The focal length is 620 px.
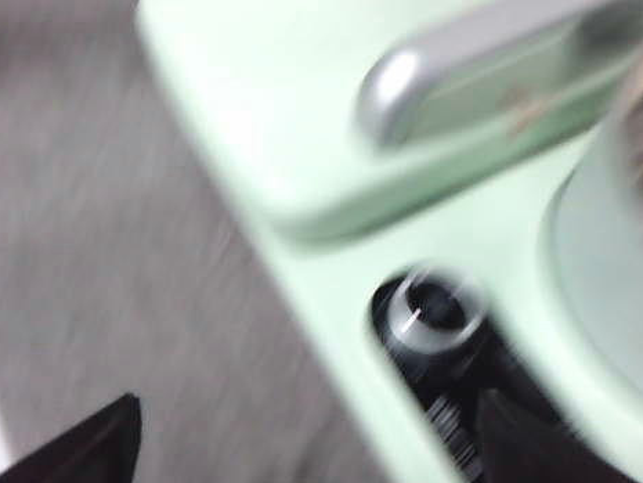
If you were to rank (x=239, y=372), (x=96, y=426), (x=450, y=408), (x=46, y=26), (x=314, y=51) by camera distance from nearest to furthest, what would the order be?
1. (x=96, y=426)
2. (x=450, y=408)
3. (x=314, y=51)
4. (x=239, y=372)
5. (x=46, y=26)

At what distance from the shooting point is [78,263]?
12.87 inches

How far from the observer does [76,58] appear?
1.289 feet

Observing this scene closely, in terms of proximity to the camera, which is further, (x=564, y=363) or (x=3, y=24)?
(x=3, y=24)

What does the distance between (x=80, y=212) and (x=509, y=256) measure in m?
0.23

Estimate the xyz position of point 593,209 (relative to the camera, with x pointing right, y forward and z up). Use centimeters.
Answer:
(9.1, 21.2, 1.1)

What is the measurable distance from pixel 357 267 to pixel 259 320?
0.07 meters

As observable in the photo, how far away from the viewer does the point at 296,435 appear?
0.934ft

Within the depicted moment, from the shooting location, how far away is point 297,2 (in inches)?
11.44

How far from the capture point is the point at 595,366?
0.786 feet

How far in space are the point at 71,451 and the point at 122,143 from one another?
11.55 inches

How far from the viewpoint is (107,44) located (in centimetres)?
39.8

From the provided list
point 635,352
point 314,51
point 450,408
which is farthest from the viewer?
point 314,51

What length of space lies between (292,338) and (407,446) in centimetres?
9.5

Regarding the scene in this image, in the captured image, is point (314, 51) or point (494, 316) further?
point (314, 51)

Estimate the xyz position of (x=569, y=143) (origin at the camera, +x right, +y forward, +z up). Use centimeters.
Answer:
(11.3, 29.0, 4.5)

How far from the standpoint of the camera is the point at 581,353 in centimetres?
24.3

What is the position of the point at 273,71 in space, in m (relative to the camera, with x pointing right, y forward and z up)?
(-0.021, 0.271, 0.073)

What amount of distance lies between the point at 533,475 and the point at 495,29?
180 millimetres

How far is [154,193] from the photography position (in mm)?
347

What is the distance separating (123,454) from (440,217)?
192mm

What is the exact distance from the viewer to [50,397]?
0.965ft

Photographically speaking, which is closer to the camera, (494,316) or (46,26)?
(494,316)
